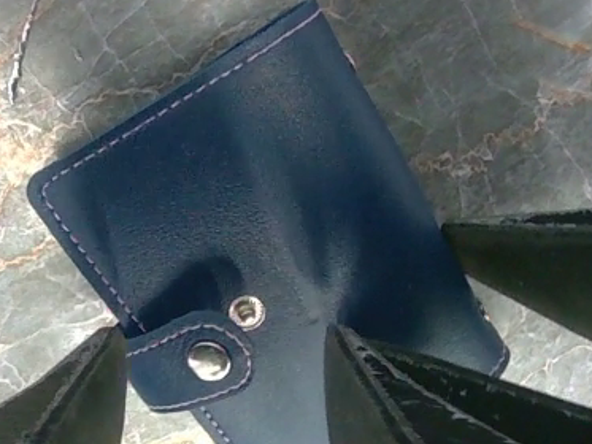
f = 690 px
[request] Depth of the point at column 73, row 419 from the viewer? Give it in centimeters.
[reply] Estimated at 9.3 cm.
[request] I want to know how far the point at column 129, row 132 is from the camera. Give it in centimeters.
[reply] Its depth is about 14.0 cm.
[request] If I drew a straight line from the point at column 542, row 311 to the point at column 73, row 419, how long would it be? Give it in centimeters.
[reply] Around 11.6 cm, point to point.
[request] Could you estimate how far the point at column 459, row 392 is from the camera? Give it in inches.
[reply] Maybe 5.0 in.
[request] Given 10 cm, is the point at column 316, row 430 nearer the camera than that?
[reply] nope
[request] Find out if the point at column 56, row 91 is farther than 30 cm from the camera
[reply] nope
